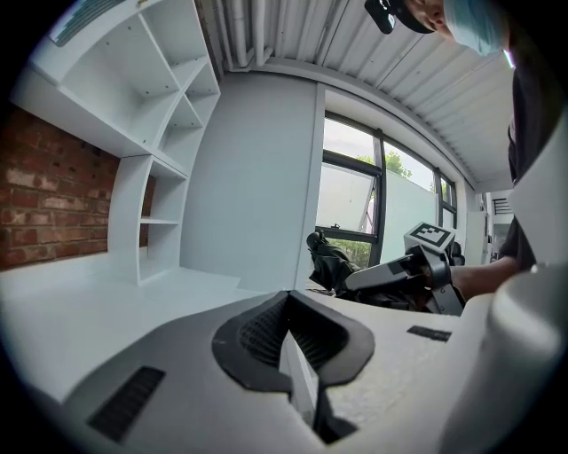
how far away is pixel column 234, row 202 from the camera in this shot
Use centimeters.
99.1
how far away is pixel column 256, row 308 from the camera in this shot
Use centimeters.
7.6
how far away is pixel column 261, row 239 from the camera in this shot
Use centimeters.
103.0
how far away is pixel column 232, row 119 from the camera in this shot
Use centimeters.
97.1
